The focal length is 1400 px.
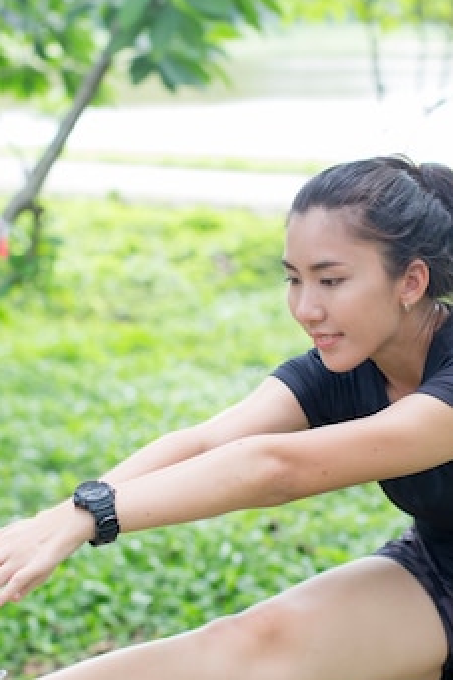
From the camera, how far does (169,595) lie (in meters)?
3.99

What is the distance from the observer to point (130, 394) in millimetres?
5993

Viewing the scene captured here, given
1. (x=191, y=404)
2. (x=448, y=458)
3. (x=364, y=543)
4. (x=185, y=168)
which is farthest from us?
(x=185, y=168)

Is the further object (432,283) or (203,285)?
(203,285)

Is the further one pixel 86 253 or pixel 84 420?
pixel 86 253

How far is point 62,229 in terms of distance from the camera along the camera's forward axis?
32.6ft

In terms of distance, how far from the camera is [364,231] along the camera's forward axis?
1939 mm

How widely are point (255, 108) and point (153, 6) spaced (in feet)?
48.7

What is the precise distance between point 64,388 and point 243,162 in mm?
7057

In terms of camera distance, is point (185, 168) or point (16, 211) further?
point (185, 168)

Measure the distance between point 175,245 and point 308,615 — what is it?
7.40 metres

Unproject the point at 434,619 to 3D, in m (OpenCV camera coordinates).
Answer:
(0.31, 0.41, 2.07)

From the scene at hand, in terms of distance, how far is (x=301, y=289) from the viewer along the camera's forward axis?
1980 millimetres

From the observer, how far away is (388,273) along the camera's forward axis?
1965mm

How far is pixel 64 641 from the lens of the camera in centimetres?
382

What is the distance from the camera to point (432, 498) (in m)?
2.01

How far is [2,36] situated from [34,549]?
15.3 ft

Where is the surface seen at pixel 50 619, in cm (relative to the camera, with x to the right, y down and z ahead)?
(-49, 78, 391)

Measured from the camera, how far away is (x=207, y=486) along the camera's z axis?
1.87m

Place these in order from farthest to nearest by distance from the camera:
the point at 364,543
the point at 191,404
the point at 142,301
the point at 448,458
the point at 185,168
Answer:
1. the point at 185,168
2. the point at 142,301
3. the point at 191,404
4. the point at 364,543
5. the point at 448,458

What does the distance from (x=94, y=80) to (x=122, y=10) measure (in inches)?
14.6

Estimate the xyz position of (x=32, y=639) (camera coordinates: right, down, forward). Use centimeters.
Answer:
(-53, 82, 381)

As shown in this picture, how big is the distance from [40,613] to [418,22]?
16.7 feet
